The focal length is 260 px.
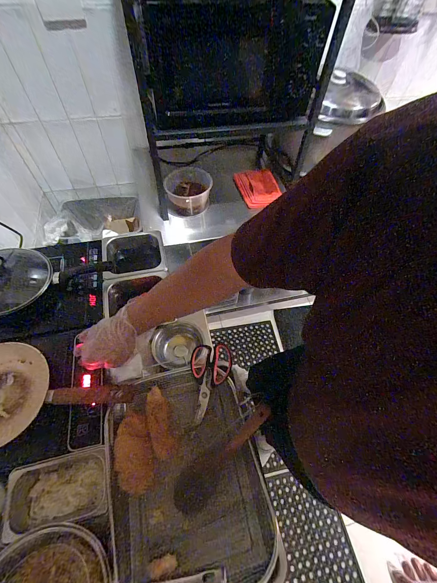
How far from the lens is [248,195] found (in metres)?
1.020

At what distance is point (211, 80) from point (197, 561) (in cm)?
97.6

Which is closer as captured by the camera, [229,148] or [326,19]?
[326,19]

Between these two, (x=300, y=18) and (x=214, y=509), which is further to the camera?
(x=300, y=18)

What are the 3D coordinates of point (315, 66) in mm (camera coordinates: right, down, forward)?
(245, -570, 659)

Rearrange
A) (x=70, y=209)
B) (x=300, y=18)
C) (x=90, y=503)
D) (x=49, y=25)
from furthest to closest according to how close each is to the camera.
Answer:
(x=70, y=209) > (x=49, y=25) > (x=300, y=18) > (x=90, y=503)

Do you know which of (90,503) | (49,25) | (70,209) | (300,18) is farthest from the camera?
(70,209)

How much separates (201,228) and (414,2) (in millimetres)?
1119

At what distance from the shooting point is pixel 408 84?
123.1 cm

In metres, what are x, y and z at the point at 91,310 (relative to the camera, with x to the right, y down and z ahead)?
(-0.335, 0.049, 0.681)

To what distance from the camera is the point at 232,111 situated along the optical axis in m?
0.710

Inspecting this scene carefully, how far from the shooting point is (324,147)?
0.973m

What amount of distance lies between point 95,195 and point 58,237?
0.345 metres

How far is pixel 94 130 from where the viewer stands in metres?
1.162

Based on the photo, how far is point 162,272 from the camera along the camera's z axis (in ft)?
2.432

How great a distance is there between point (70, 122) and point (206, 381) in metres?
1.244

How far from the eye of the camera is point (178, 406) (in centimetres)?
59.2

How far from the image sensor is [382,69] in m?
1.130

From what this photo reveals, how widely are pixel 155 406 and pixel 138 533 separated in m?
0.209

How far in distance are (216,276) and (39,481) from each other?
21.14 inches

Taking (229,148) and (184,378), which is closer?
(184,378)

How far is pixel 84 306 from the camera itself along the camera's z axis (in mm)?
681

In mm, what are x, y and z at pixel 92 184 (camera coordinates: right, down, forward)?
(-671, -567, 1377)
